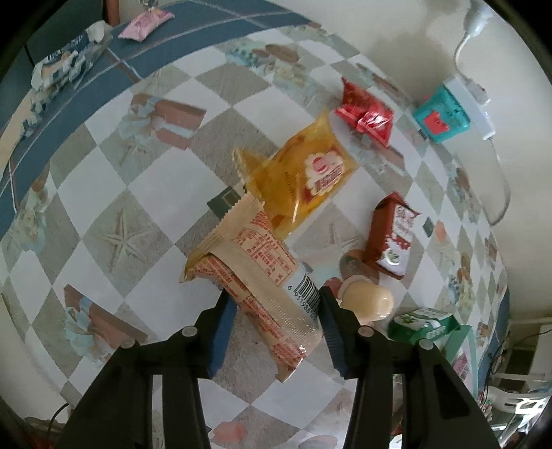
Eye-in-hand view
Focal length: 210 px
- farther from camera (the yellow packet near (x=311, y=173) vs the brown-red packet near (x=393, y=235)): The brown-red packet.
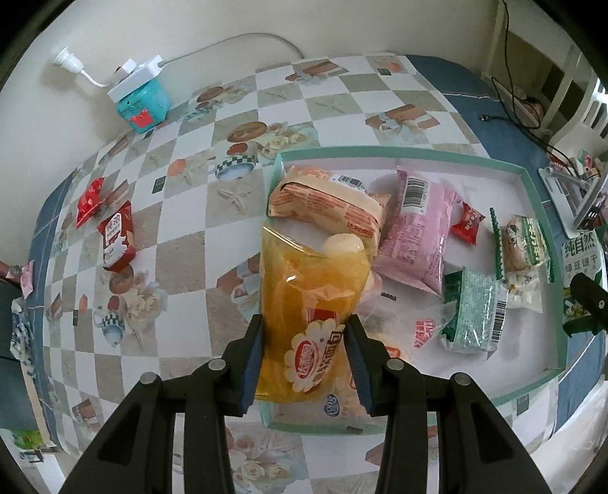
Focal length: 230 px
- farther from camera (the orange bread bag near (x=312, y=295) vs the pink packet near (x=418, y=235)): The pink packet.
